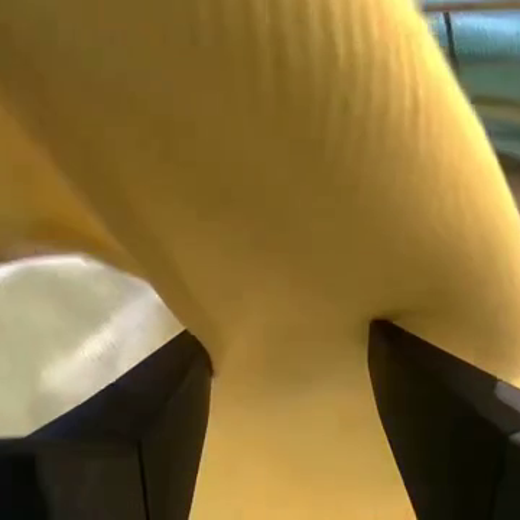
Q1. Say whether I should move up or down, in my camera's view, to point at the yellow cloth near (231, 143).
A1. up

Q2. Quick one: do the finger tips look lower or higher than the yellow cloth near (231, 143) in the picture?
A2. lower

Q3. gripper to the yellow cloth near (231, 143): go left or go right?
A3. left

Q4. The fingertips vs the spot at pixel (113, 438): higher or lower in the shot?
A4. higher

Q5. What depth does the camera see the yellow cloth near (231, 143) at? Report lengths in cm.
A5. 7.5 centimeters

